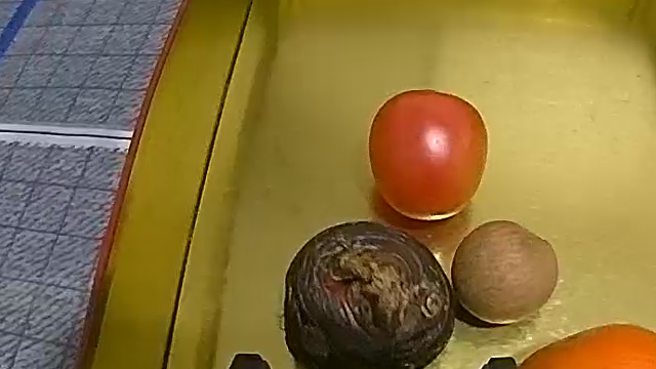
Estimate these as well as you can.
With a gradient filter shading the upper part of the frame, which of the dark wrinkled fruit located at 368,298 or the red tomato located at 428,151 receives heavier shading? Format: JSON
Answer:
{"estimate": "the red tomato"}
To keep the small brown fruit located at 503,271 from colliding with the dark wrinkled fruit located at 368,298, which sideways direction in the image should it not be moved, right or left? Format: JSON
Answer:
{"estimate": "left"}
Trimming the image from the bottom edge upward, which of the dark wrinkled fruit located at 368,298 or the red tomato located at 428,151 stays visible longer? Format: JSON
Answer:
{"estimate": "the red tomato"}
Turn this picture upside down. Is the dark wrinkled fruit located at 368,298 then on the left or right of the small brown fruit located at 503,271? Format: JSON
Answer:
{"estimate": "right"}
